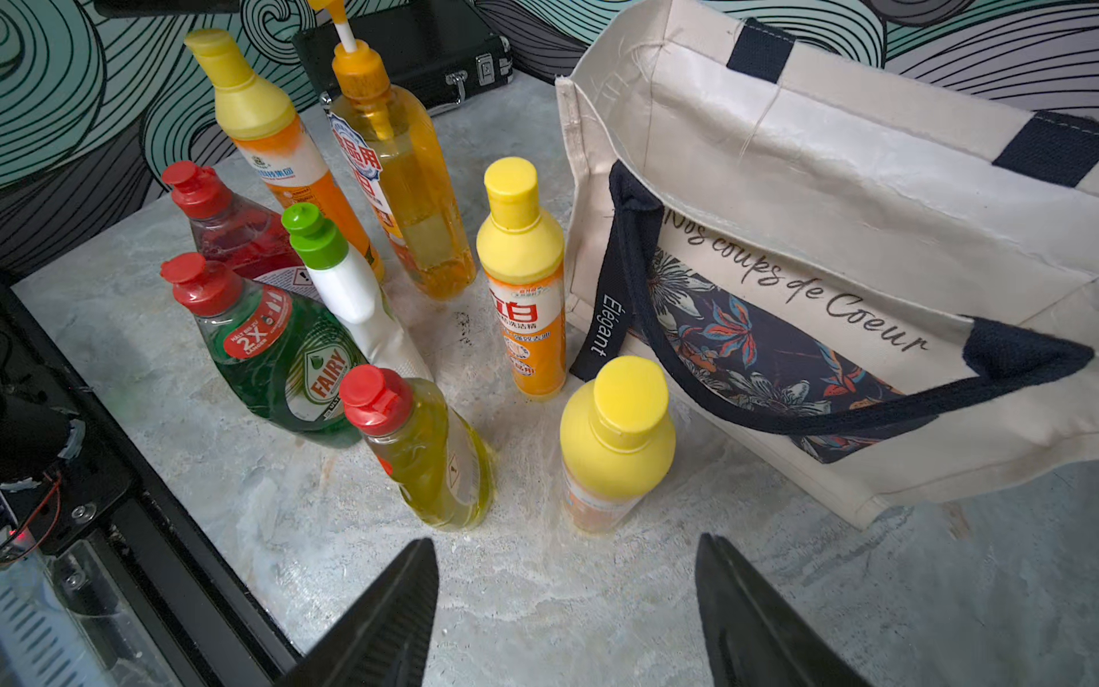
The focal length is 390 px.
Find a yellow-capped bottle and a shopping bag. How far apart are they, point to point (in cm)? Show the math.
Yellow-capped bottle: pixel (616, 423), depth ≈ 13.6 cm
Shopping bag: pixel (833, 230), depth ≈ 30.8 cm
Difference in the image plane ≈ 22.7 cm
Depth difference = 30.8 - 13.6 = 17.2 cm
Total distance = √(difference in the image plane² + depth difference²) = √(22.7² + 17.2²) = 28.5 cm
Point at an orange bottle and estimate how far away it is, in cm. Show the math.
Position in the image: (253, 108)
Edge pixels: (260, 176), (310, 137)
Span in pixels = √((310 - 260)² + (176 - 137)²) = 63 px
Actual span ≈ 5.0 cm
Depth = focal length × actual span / span in pixels = 390 × 5.0 / 63 = 31.0 cm
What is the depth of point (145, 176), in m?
0.570
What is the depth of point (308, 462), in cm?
36.9
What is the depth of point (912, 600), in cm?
32.0
